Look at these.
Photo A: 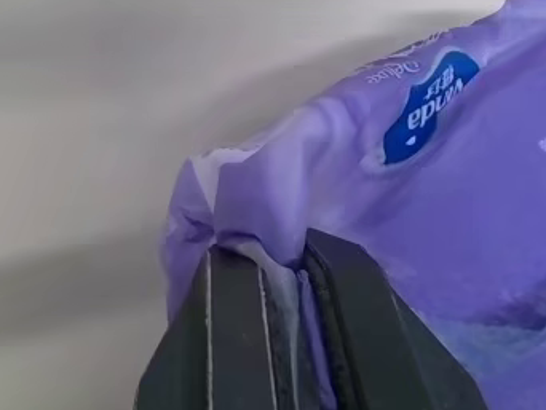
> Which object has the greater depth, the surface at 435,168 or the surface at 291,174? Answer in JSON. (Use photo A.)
{"estimate": "surface at 435,168"}
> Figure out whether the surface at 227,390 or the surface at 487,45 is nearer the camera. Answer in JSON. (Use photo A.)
{"estimate": "surface at 227,390"}
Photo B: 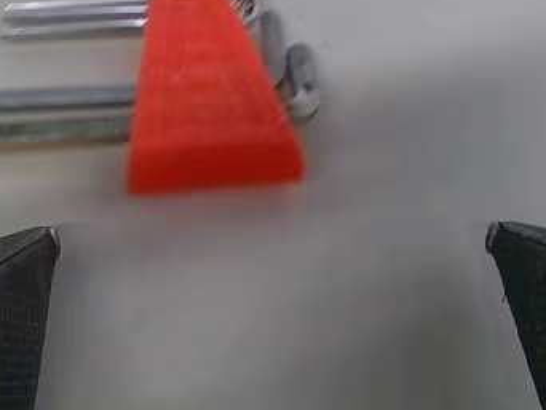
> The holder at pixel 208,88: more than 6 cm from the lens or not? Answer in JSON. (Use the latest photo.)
{"estimate": true}
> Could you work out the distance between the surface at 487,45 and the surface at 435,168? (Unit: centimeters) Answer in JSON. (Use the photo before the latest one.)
{"estimate_cm": 2.6}
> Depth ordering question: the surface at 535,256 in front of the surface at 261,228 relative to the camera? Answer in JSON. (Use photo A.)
{"estimate": false}
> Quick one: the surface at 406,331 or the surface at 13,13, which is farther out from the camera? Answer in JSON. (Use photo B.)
{"estimate": "surface at 13,13"}
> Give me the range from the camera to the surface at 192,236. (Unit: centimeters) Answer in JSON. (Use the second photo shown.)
{"estimate_cm": 10.7}
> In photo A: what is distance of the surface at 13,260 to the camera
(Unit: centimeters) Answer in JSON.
{"estimate_cm": 11.0}
